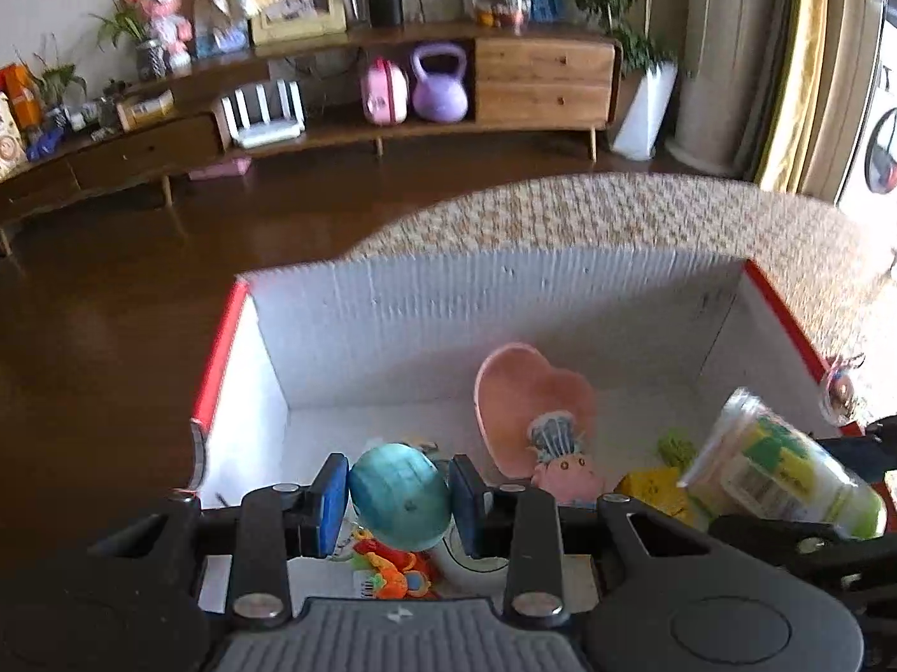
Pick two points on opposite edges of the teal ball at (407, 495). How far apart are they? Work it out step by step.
Physical size ≈ 2.9 cm
Edge pixels: (354, 510), (447, 485)
Apparent size = √((447 - 354)² + (510 - 485)²) = 96 px
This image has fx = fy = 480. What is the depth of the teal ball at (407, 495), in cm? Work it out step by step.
Depth = focal length · physical size / apparent size = 480 · 2.9 / 96 = 14.5 cm
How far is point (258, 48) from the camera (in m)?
1.341
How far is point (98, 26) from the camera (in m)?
1.199
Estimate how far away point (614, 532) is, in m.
0.076
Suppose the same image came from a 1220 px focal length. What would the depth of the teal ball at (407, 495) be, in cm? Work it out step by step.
Depth = focal length · physical size / apparent size = 1220 · 2.9 / 96 = 36.9 cm
